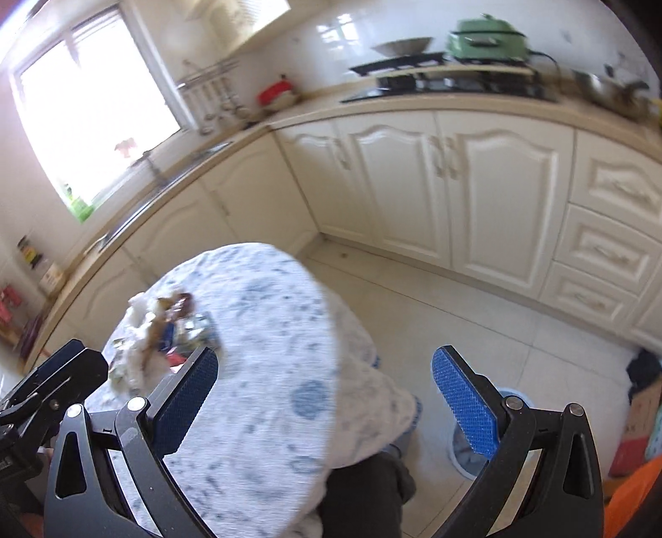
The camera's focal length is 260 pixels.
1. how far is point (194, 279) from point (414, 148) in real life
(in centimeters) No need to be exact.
Approximately 70 centimeters.
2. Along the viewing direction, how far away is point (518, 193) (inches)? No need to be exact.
Approximately 22 inches.
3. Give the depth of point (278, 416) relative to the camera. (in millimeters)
Approximately 208 millimeters.
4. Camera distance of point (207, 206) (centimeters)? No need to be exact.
Approximately 96 centimeters.
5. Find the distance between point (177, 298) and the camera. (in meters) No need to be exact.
Approximately 0.38 meters.
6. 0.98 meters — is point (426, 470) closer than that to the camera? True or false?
True.
